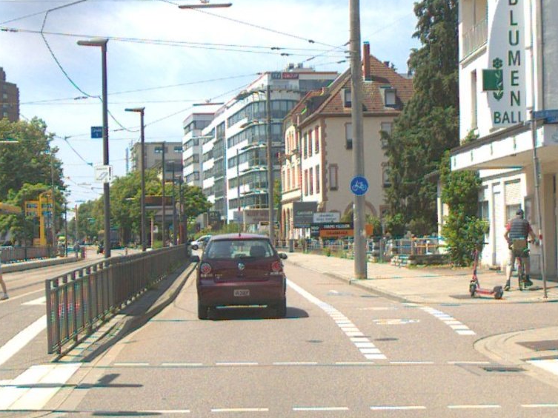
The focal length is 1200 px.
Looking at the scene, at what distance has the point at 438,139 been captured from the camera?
6362 centimetres

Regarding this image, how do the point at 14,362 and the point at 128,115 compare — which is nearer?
the point at 14,362

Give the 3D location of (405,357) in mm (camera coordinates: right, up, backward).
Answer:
(1606, -1800, -15179)

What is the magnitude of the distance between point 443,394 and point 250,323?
9229 mm

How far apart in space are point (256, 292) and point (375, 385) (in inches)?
330

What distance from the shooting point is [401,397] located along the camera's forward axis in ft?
37.1

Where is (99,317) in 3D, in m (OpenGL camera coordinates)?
(-2.78, -1.60, -18.49)

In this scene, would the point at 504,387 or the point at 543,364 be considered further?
the point at 543,364

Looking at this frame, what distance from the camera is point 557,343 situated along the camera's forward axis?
16115 millimetres

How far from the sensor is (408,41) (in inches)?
2586

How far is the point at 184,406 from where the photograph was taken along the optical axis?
10880mm

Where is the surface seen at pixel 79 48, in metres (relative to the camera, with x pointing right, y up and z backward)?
(-3.57, 2.74, -21.46)

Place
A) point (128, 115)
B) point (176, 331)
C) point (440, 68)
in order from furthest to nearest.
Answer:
point (440, 68), point (128, 115), point (176, 331)

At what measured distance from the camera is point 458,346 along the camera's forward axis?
53.9 ft

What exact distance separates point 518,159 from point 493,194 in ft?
28.3

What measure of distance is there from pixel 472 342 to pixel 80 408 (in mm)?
7582

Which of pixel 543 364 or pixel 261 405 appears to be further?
pixel 543 364

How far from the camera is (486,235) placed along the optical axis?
40626mm

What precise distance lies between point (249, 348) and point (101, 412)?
5905mm

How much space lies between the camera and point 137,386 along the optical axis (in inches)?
479

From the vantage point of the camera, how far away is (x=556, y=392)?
11761 mm

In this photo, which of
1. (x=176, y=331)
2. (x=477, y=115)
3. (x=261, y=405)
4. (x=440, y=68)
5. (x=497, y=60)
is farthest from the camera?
(x=440, y=68)

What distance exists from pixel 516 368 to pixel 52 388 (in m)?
5.39
